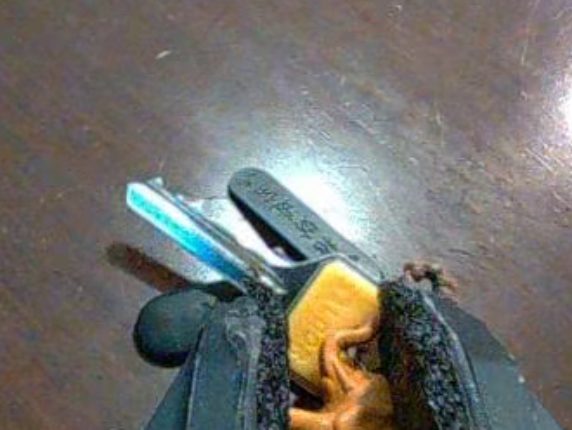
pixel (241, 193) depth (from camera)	138 mm
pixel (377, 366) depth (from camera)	106 mm
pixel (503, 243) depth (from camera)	143 mm
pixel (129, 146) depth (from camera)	140 mm
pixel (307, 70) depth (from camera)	157 mm
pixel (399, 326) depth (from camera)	97 mm
